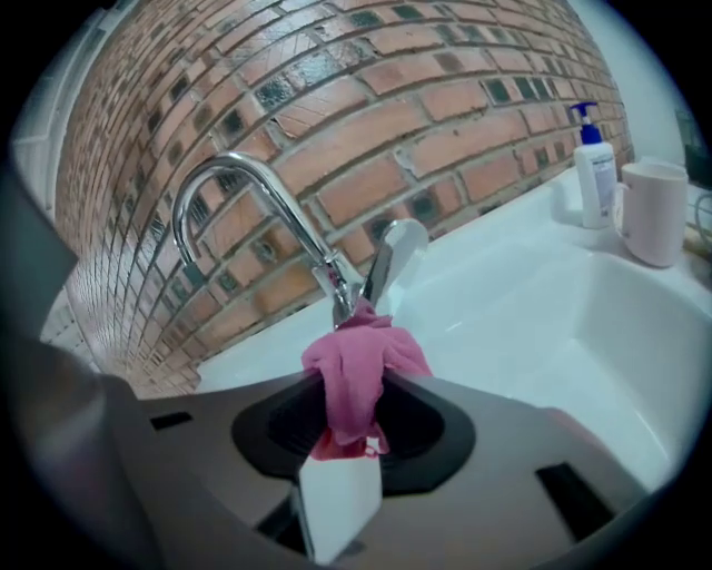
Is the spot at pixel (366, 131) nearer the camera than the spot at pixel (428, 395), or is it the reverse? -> The nearer one is the spot at pixel (428, 395).
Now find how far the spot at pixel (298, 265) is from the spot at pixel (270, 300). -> I get 8 cm.
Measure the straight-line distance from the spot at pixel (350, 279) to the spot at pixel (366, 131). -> roughly 18 cm
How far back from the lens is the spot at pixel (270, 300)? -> The depth is 26 cm.
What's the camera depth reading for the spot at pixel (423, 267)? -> That's 22 cm.
